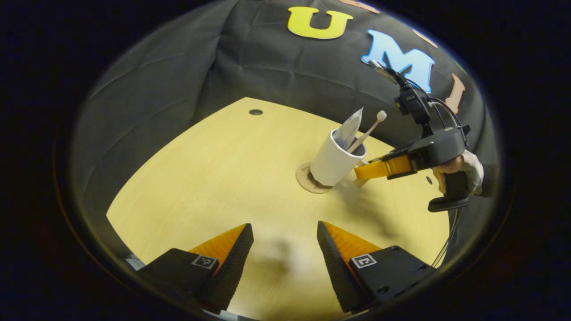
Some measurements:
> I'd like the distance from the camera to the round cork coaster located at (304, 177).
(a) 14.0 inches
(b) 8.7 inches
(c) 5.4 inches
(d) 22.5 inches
a
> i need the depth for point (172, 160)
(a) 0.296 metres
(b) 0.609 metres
a
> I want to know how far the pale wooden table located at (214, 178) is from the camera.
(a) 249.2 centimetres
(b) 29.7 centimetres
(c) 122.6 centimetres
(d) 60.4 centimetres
b
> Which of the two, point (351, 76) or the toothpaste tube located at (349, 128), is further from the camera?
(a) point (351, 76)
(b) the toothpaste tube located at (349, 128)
a
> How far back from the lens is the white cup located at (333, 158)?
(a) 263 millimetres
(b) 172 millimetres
a
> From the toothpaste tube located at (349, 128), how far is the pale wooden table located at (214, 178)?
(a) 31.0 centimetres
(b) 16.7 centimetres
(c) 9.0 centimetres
a
